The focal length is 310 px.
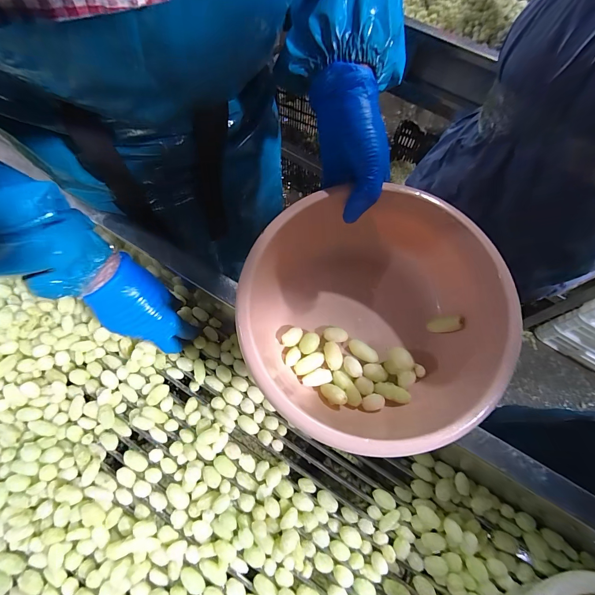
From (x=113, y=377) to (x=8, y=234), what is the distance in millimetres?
221

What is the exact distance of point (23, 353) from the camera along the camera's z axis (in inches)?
15.58

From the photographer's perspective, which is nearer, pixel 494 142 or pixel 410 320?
pixel 410 320

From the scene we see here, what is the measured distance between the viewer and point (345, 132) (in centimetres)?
28.2

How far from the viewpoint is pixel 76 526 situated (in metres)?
0.335

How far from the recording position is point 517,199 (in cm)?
48.3

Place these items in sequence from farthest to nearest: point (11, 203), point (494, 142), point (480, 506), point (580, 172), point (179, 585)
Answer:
point (494, 142)
point (580, 172)
point (480, 506)
point (179, 585)
point (11, 203)

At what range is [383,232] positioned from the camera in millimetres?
354

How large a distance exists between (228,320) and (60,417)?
241mm

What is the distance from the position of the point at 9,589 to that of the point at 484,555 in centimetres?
52.0

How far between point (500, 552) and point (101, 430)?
1.644ft

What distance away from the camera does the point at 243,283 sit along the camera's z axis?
27.1 centimetres

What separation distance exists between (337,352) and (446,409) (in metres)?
0.112

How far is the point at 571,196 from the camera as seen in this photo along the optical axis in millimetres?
421

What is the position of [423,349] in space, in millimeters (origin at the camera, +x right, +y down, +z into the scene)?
(138, 58, 341)

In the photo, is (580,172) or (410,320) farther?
(580,172)

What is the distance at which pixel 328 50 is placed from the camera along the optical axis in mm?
270

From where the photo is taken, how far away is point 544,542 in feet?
1.173

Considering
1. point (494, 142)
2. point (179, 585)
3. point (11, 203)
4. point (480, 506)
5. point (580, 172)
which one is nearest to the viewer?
point (11, 203)

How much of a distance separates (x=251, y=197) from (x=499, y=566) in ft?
1.879

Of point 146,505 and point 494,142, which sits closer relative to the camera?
point 146,505

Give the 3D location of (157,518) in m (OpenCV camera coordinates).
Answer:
(-0.164, 0.257, 0.350)

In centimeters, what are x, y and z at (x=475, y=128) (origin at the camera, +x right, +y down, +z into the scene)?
(29.5, -28.2, 52.3)
